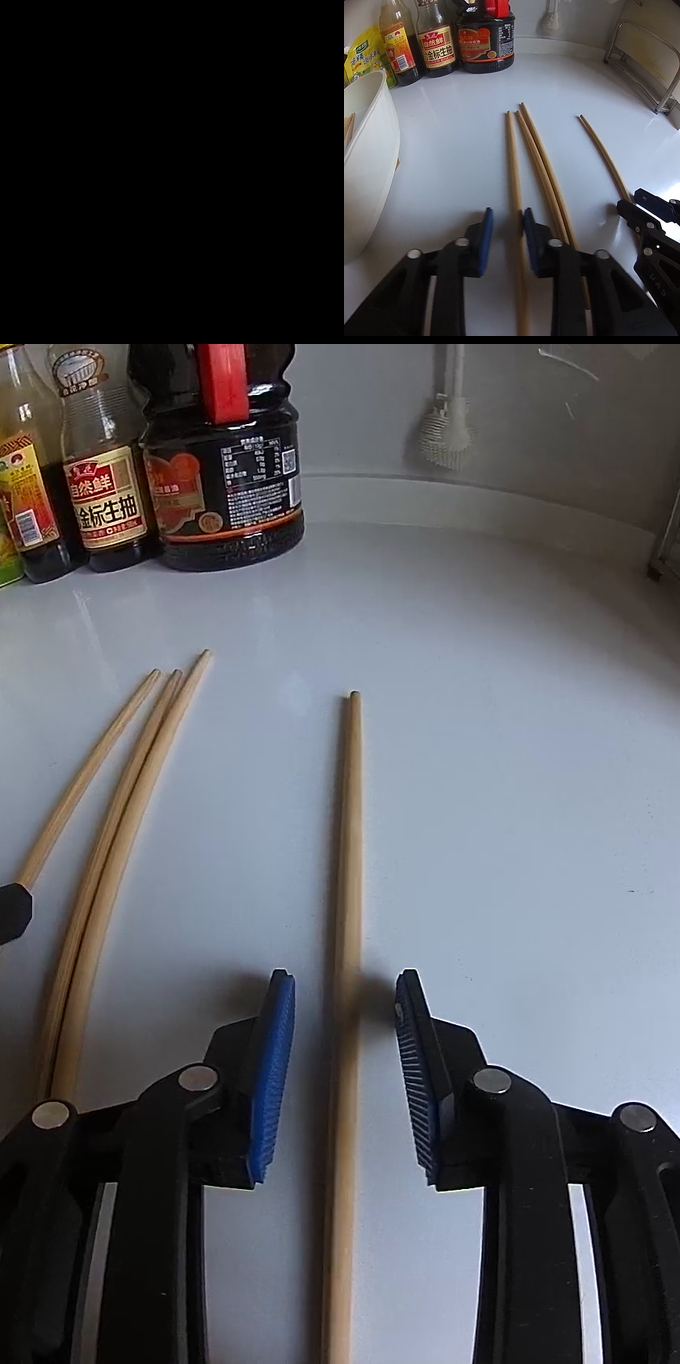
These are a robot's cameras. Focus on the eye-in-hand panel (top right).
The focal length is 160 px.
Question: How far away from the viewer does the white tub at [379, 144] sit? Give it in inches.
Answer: 4

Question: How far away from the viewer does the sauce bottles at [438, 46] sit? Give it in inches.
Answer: 7

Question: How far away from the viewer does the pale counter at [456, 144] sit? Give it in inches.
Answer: 6

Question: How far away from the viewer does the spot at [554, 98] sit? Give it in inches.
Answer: 8

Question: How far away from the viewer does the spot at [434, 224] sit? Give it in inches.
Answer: 5

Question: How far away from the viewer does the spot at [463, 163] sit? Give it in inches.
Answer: 6

